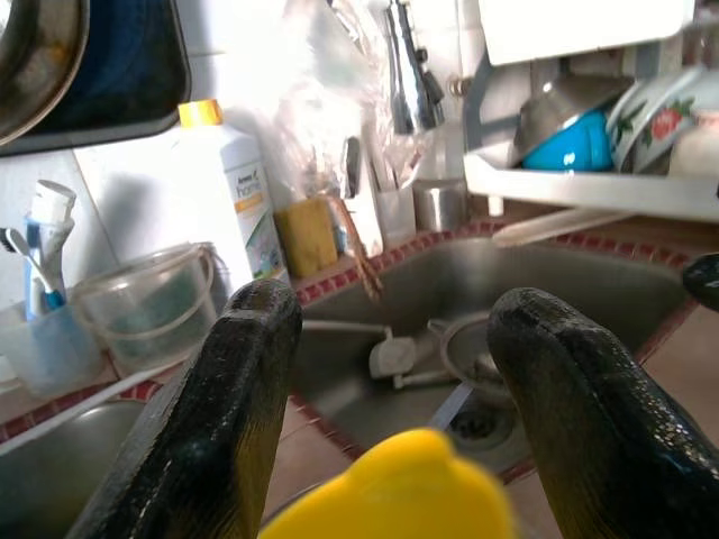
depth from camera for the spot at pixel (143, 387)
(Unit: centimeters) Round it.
Approximately 41 centimeters

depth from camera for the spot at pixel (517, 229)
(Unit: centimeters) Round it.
Approximately 61 centimeters

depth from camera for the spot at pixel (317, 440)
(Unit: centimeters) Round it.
Approximately 31 centimeters

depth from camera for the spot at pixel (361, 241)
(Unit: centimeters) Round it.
Approximately 61 centimeters

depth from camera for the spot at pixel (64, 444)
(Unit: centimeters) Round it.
Approximately 39 centimeters

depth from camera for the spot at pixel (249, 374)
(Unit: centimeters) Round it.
Approximately 6 centimeters

